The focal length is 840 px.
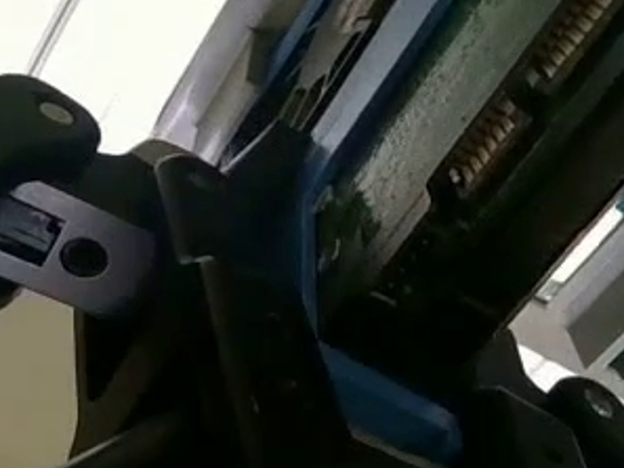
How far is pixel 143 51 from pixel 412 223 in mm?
152

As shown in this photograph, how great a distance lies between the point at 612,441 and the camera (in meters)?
0.111

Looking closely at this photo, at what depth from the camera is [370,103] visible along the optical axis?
128 mm

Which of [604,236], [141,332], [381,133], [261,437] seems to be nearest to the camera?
[261,437]

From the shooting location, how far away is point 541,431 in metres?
0.098

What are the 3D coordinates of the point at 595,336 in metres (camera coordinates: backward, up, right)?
(-0.267, -0.033, 0.090)

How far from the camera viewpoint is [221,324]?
8.7 centimetres

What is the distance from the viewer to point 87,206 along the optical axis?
106 mm

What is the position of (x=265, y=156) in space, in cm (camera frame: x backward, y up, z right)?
(-14.0, 1.3, -0.8)

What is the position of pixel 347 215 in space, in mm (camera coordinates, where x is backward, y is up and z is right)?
(-125, 3, 5)

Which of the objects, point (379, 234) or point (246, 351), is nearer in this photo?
point (246, 351)

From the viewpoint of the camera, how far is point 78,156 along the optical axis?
110mm

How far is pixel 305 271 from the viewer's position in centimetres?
11.6

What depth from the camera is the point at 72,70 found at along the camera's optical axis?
0.242 m

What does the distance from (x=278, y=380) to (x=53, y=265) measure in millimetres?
38

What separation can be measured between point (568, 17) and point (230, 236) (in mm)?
51

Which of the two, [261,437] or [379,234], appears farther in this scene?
[379,234]

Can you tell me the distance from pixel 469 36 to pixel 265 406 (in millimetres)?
62

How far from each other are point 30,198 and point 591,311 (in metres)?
0.212

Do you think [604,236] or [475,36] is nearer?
[475,36]

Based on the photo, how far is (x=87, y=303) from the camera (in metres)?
0.107

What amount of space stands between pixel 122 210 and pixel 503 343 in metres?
0.059

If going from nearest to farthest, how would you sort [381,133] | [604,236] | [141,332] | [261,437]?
1. [261,437]
2. [141,332]
3. [381,133]
4. [604,236]
